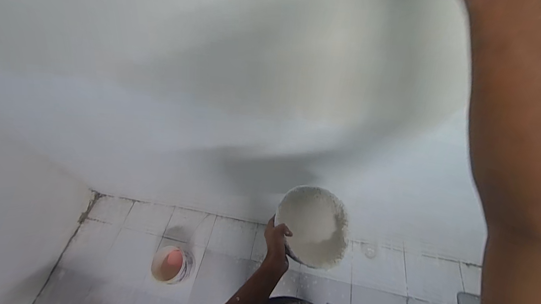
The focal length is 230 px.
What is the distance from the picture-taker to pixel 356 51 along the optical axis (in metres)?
0.388

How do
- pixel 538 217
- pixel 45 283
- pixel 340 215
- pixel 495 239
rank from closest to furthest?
pixel 538 217 → pixel 495 239 → pixel 340 215 → pixel 45 283

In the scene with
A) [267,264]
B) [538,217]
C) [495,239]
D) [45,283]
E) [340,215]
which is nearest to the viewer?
[538,217]

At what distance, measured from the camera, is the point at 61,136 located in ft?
3.715

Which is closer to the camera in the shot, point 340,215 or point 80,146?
point 340,215

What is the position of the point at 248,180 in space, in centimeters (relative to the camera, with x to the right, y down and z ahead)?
(-14.4, 18.2, 148.2)

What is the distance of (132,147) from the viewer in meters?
1.529

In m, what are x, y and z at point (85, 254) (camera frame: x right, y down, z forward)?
(-1.096, 0.610, 1.369)

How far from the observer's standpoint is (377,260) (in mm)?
1334

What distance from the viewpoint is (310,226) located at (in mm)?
611

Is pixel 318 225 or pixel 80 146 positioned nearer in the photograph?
pixel 318 225

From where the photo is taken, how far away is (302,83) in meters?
0.481

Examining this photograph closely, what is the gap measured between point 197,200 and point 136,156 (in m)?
0.528

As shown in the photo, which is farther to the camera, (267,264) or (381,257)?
(381,257)

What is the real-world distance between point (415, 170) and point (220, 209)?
1177mm

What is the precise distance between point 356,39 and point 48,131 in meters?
1.346

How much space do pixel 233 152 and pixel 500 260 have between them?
135.2 cm

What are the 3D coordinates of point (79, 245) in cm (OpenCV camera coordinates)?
(-114.7, 56.0, 138.3)

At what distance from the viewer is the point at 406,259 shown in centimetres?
129.1

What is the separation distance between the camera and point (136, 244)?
4.707ft

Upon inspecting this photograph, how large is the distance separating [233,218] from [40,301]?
1.086 metres

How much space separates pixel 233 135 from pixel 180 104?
18.84 inches

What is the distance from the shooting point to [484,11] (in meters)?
0.177
